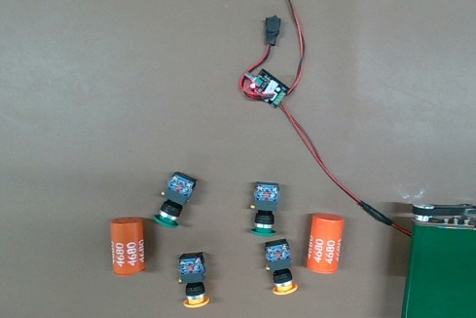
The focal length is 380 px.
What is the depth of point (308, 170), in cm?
57.1
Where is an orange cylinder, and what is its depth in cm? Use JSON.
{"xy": [327, 226], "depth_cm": 54.0}
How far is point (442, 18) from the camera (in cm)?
53.7
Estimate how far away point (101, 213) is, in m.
0.58
